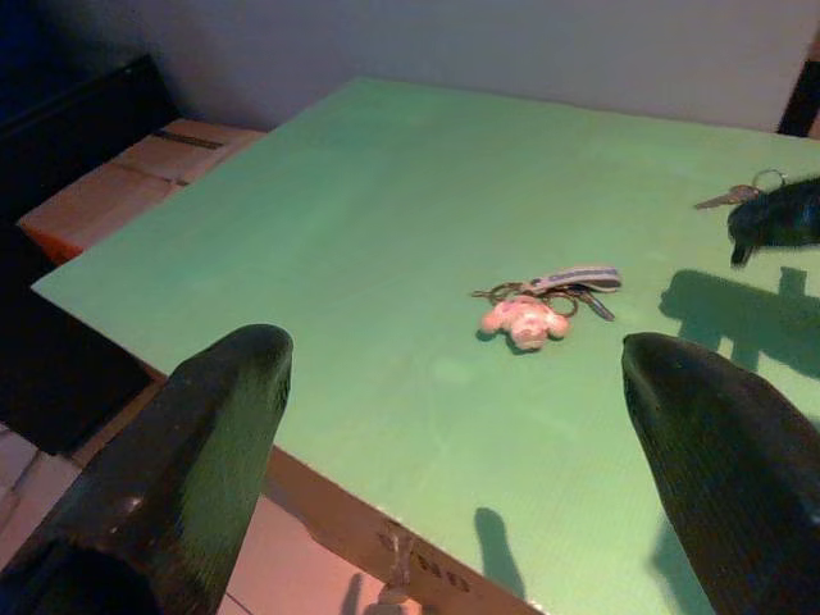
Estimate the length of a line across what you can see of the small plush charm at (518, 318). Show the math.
Physical size ≈ 4.5 cm
Edge pixels: (493, 307), (558, 337)
Size in pixels = sqrt((558 - 493)^2 + (337 - 307)^2) = 72 px
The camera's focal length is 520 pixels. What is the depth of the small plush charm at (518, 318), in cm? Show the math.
Distance = focal length * physical size / size in pixels = 520 * 4.5 / 72 = 32.5 cm
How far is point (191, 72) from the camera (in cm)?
83.0
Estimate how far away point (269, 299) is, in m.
0.386
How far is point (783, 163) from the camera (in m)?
0.433
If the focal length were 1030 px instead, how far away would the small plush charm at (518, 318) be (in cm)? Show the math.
Distance = focal length * physical size / size in pixels = 1030 * 4.5 / 72 = 64.4 cm
